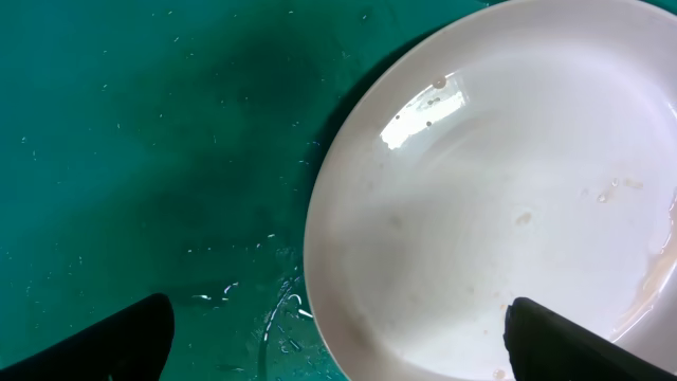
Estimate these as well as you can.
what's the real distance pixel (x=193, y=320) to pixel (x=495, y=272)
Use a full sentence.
The straight-line distance between pixel (x=193, y=320) and pixel (x=495, y=272) is 0.14 m.
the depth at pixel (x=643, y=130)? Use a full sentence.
The distance between the lens and pixel (x=643, y=130) is 0.14 m.
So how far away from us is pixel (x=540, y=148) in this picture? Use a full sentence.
In camera coordinates, pixel (x=540, y=148) has a depth of 0.15 m.
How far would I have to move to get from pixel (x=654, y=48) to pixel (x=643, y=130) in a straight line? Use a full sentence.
From pixel (x=654, y=48) to pixel (x=643, y=130) it is 0.03 m.
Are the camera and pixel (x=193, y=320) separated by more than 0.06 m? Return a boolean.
True
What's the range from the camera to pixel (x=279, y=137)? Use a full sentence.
Relative to the camera, pixel (x=279, y=137) sits at a depth of 0.14 m.
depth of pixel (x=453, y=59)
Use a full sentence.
The distance between the camera and pixel (x=453, y=59) comes out to 0.13 m.
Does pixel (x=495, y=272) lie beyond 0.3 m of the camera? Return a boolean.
False
